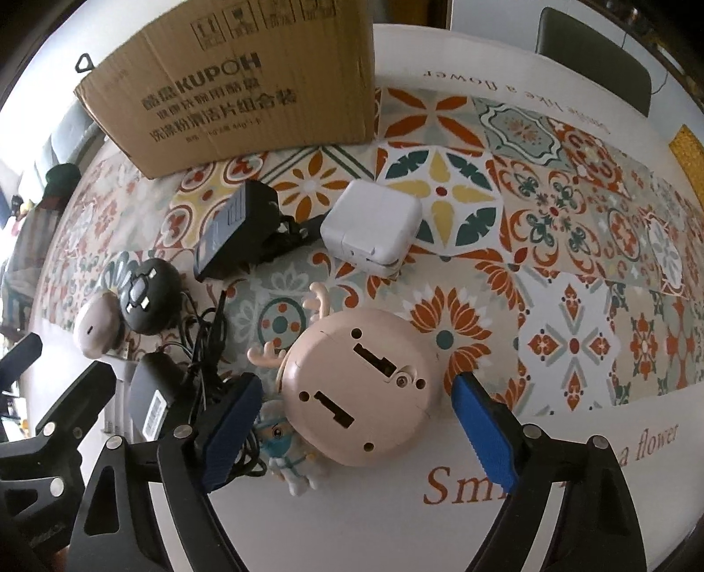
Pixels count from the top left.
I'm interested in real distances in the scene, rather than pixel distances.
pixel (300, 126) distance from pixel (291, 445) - 20 cm
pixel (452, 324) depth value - 14 cm
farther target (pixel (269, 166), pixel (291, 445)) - Pixel (269, 166)
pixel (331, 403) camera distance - 10 cm
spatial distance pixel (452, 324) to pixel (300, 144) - 17 cm
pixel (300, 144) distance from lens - 18 cm
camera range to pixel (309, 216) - 17 cm
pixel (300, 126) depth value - 16 cm
